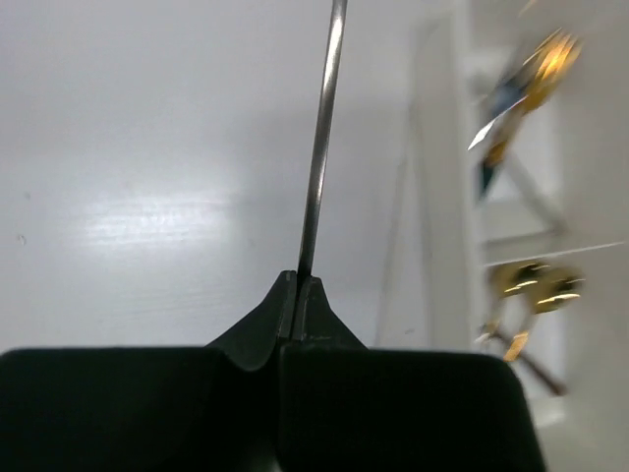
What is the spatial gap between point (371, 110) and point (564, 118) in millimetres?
162

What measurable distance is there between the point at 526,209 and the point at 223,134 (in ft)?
0.85

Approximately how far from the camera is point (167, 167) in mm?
289

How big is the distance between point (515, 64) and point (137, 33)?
0.28m

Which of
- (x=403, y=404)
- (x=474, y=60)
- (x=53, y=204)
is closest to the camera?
(x=403, y=404)

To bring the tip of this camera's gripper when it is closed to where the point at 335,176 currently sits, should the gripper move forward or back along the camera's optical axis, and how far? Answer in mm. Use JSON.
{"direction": "forward", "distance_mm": 158}

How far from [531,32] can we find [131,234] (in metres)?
0.34

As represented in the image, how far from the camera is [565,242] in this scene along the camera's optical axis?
332mm

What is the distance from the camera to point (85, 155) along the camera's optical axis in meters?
0.28

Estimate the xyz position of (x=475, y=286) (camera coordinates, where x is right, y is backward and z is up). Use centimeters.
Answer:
(10.1, -24.2, -3.0)

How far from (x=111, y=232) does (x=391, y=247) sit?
0.22 metres

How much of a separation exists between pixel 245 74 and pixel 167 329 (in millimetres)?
207

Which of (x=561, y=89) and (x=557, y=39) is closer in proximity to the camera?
(x=557, y=39)

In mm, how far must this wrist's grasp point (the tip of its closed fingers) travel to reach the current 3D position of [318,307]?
43

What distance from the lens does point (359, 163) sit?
0.31 meters

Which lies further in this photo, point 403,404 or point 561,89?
point 561,89

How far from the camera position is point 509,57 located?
30.2 cm

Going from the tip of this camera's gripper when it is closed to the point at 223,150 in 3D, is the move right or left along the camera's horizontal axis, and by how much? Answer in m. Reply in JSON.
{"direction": "left", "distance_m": 0.063}

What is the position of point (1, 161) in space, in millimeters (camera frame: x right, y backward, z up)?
(-223, -272, 55)

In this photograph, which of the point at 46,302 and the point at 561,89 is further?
the point at 561,89

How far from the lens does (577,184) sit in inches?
12.36

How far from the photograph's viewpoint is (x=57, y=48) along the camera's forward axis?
266 millimetres

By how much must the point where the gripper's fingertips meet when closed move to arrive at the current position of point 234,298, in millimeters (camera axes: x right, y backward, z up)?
(-58, -161, -31)

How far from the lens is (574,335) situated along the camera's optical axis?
34.5cm

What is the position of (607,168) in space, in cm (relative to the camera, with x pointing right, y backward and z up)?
(22.0, -28.7, 5.3)

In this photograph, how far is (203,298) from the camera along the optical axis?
0.31 m

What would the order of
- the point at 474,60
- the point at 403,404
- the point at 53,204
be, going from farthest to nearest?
the point at 474,60, the point at 53,204, the point at 403,404
